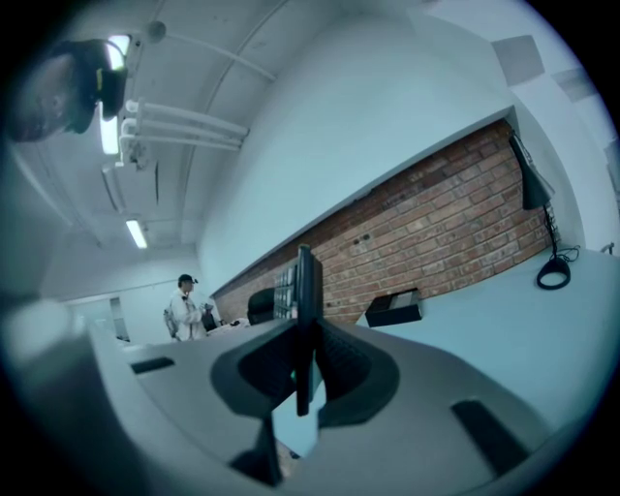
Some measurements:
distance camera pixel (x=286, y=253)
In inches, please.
I'd estimate 49.7 inches.
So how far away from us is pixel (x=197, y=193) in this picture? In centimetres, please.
The camera is 208.9 centimetres from pixel (x=197, y=193).
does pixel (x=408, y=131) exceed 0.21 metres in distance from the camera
yes
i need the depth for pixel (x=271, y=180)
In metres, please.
I'd estimate 1.085 metres.
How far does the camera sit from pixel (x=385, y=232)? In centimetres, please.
I'd say 74.0 centimetres.
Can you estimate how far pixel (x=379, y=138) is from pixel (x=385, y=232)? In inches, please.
roughly 19.2 inches
